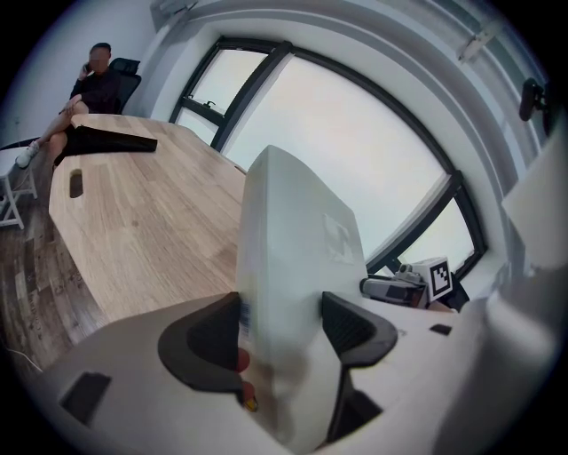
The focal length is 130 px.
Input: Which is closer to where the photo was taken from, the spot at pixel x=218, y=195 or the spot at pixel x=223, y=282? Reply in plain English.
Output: Between the spot at pixel x=218, y=195 and the spot at pixel x=223, y=282, the lens is nearest to the spot at pixel x=223, y=282.
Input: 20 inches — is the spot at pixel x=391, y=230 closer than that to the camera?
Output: No.
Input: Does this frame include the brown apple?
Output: No.
